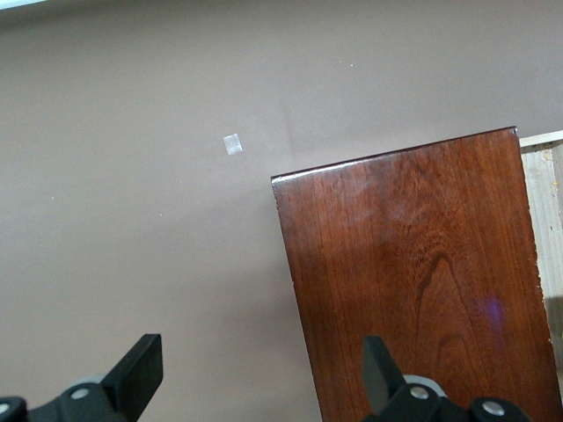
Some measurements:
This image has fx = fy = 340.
How far are the spot at pixel 149,370 and the spot at pixel 486,147 from each other (cm)? A rough figure will do.
Answer:
36
When you look at this photo, can you tell me which of the two, the spot at pixel 149,370 or the spot at pixel 486,147, is positioned farther away from the camera that took it?
Answer:
spot at pixel 486,147
Camera-to-spot at pixel 527,158 range (cm)? A rough figure will do.
Answer:
43
How far is the spot at pixel 15,203 from the spot at pixel 217,351 (cm)? A rough figure will do.
Answer:
42
From this vantage point, how far off is the spot at pixel 244,22 (cm)? A rough figure will do.
Answer:
54
Could you estimate how far the spot at pixel 217,351 is from the camera (cm)? A rough figure will do.
Answer:
58
Judging from the image, how far is the spot at pixel 527,158 from the spot at pixel 244,22 (cm)? A rough figure will do.
Answer:
45
distance camera the spot at pixel 15,203
(in cm) A rough figure will do.
Answer:
57
